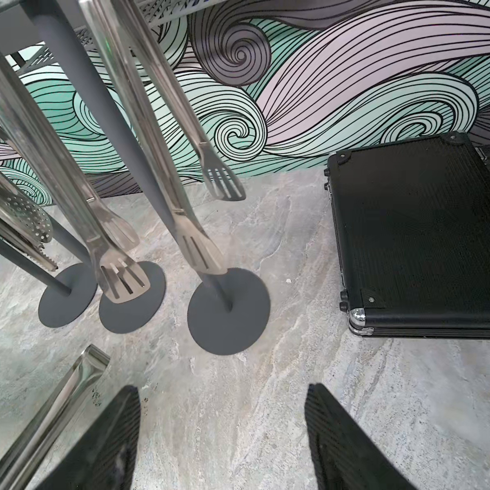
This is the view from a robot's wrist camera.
Distance of the black case at (445, 268) from the gripper fingertips? [cm] I estimate 37cm.
